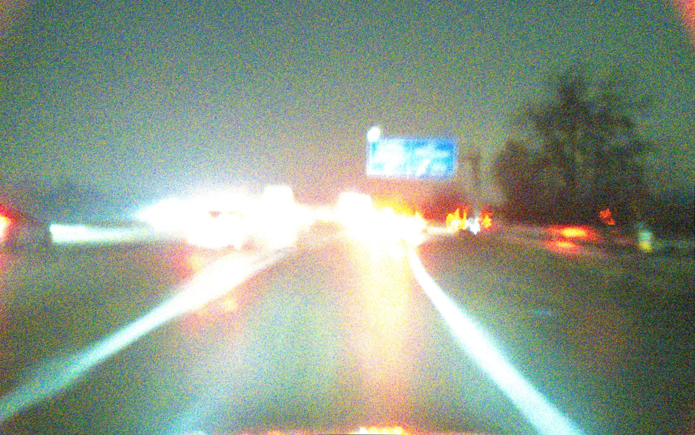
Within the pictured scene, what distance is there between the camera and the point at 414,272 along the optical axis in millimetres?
16693

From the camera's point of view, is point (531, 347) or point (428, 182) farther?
point (428, 182)

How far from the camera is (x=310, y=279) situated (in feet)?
45.9

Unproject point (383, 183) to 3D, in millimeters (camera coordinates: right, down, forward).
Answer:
(2867, -2762, 55219)

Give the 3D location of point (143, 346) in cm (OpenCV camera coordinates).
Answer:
(-248, 149, 691)

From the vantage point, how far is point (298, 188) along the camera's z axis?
5491 centimetres

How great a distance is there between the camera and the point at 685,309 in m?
10.5

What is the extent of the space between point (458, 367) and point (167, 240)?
16829 mm

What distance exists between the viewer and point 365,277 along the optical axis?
14524 millimetres

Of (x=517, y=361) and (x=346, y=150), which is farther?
(x=346, y=150)

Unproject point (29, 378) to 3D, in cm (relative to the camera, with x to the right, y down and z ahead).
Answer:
(-300, 146, 543)

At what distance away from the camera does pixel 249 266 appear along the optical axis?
16776mm

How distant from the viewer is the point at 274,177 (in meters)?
54.6

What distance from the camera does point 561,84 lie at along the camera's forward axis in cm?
3509

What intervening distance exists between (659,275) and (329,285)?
726 cm

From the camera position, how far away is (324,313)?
9.34m

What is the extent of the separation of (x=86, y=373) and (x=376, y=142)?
5034 cm

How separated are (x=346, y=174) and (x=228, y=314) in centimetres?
4660

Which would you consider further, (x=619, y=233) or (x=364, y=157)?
(x=364, y=157)

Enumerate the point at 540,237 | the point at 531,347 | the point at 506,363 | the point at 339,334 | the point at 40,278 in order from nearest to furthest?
the point at 506,363 → the point at 531,347 → the point at 339,334 → the point at 40,278 → the point at 540,237

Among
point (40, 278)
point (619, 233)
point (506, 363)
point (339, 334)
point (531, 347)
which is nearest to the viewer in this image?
point (506, 363)

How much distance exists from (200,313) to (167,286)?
3651 millimetres

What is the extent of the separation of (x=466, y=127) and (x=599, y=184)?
20629 mm
